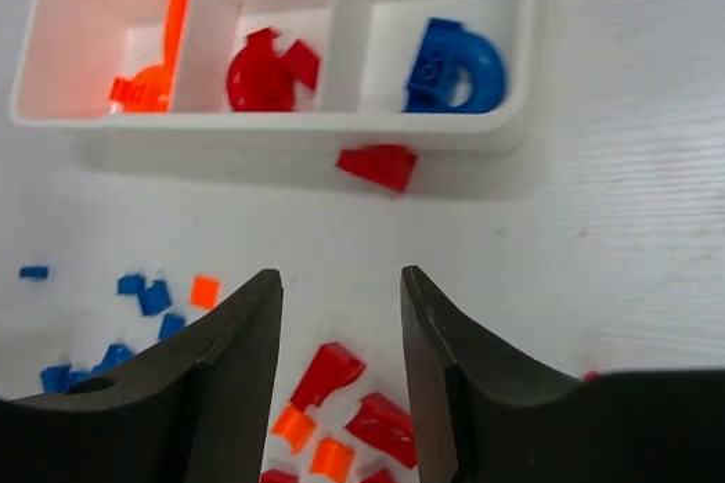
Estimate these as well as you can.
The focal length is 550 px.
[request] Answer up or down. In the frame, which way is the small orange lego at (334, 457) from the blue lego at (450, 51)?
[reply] down
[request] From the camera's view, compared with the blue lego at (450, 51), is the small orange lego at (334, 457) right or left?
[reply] left
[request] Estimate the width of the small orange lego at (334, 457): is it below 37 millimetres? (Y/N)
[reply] Y
